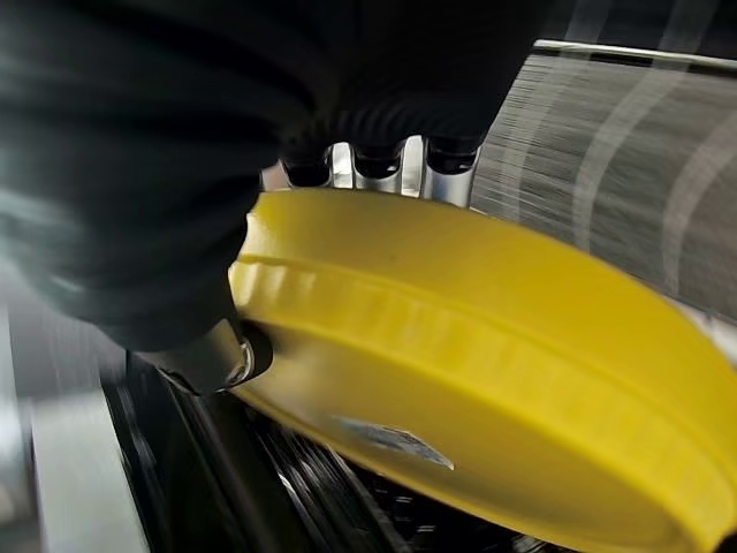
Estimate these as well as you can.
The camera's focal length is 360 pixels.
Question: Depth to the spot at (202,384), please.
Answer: 10.0 cm

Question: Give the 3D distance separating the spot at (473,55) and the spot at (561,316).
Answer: 5.9 cm

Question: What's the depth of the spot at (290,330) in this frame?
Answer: 9.8 cm

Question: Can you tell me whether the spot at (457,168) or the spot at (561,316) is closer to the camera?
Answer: the spot at (561,316)

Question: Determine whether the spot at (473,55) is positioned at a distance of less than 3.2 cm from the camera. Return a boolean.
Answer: false

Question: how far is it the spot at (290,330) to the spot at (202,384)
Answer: 2.9 cm

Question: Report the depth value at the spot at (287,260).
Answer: 9.9 cm

